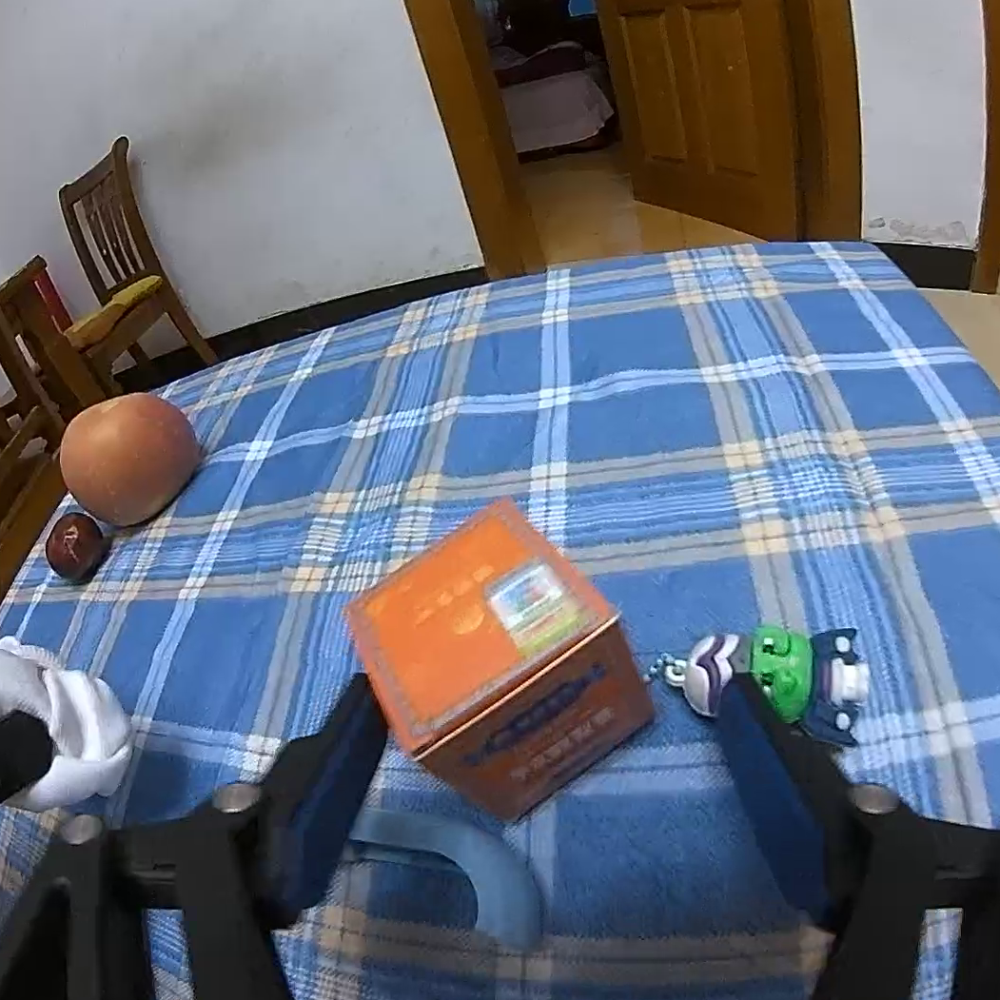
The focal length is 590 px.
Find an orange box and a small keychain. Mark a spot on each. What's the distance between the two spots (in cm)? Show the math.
Orange box: at (501, 671), depth ~ 9.9 cm
Small keychain: at (813, 679), depth ~ 12.2 cm
Offset in the image plane ~ 7.0 cm
Depth offset = 12.2 - 9.9 = 2.3 cm
Total distance = sqrt(offset in the image plane**2 + depth offset**2) = sqrt(7.0**2 + 2.3**2) = 7.4 cm
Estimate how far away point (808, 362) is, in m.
0.213
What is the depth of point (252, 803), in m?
0.070
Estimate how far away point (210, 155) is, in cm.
117.3
